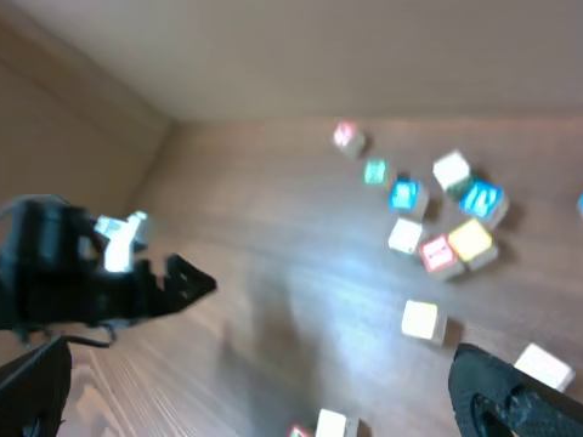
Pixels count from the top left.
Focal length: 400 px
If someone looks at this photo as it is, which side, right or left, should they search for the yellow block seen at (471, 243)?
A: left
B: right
B
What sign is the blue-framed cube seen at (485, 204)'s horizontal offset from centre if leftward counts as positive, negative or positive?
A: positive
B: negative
B
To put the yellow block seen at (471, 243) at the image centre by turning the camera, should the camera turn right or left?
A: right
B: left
A
